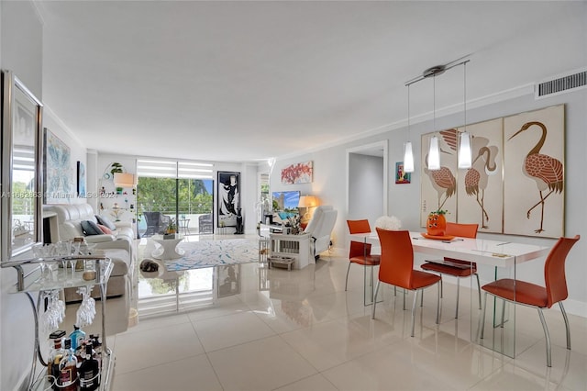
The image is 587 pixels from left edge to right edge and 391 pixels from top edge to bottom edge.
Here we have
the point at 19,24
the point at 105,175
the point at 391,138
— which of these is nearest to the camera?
the point at 19,24

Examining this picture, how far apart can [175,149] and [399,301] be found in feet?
21.7

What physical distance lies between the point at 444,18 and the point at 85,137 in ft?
22.8

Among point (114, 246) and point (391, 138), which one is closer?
point (114, 246)

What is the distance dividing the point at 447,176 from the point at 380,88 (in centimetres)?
176

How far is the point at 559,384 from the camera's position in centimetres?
183

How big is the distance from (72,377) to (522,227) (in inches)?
175

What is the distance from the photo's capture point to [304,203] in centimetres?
681

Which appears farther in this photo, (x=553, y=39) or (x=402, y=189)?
(x=402, y=189)

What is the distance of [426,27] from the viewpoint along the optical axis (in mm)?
2127

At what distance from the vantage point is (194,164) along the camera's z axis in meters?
9.38

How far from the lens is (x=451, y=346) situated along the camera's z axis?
2.30 metres

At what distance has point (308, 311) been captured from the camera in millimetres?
2979

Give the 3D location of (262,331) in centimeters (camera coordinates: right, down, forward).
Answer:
(-28, 125, 252)

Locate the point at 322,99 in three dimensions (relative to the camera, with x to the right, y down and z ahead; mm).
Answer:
(389, -1289, 3688)

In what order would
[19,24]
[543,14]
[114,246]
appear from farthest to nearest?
[114,246] > [543,14] > [19,24]

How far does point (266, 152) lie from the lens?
7.90 m

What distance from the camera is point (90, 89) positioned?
339 cm

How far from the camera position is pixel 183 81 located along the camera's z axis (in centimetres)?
315

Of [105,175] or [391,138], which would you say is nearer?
[391,138]

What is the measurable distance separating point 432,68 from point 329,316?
2.77m

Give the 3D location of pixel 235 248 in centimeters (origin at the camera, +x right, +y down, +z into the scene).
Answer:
(-142, 129, 669)

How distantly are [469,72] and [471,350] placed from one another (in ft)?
8.84
